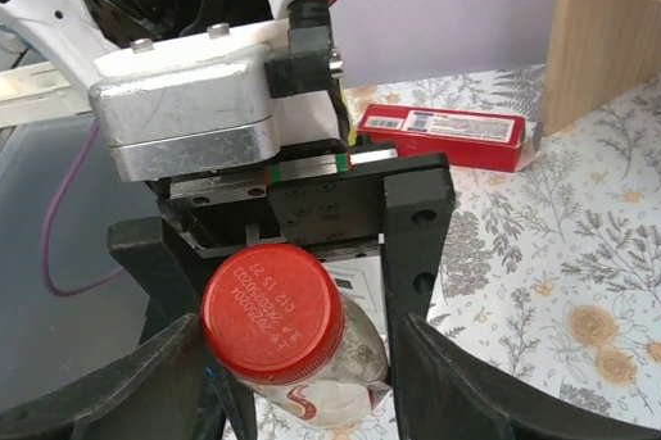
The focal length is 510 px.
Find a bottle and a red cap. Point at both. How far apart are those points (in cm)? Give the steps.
Bottle: pixel (295, 340), depth ~ 13.4 cm
Red cap: pixel (272, 305), depth ~ 13.9 cm
Difference across the image ~ 1.1 cm
Depth difference = 13.9 - 13.4 = 0.5 cm
Total distance = sqrt(difference across the image**2 + depth difference**2) = sqrt(1.1**2 + 0.5**2) = 1.2 cm
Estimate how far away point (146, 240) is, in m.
0.167
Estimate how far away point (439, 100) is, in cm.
66.3
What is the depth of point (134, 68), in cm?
11.8
